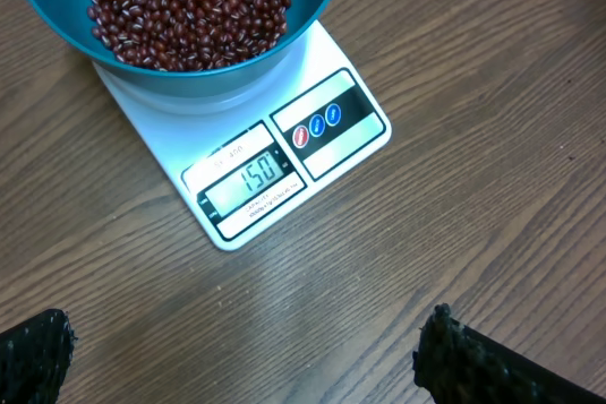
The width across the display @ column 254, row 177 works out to 0.020 m.
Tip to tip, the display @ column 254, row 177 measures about 0.051 m.
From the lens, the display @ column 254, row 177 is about 0.248 m away.
